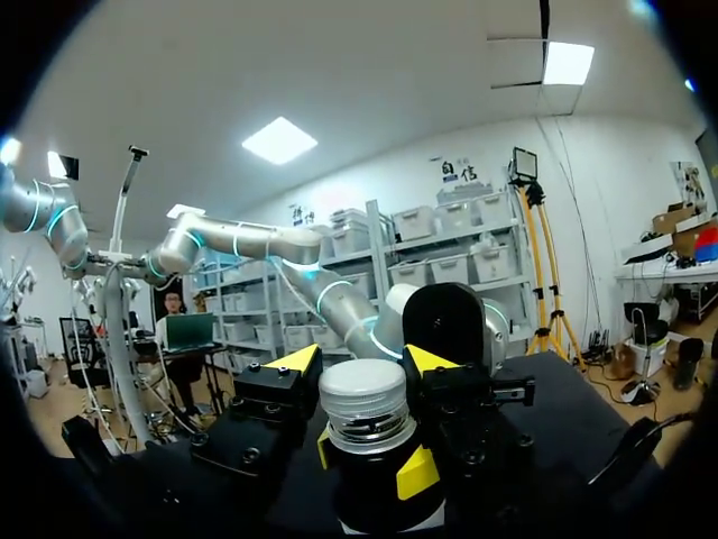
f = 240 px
pixel column 206, row 394 depth: 2.03 m
pixel column 420, row 198 z distance from camera: 2.33 m
lens-to-pixel column 454, row 209 distance: 1.71 m
pixel column 453, row 250 compared to pixel column 512, row 326, nearer: pixel column 512, row 326
camera range to pixel column 338, row 168: 2.82 m
camera depth of pixel column 378, row 166: 2.56 m
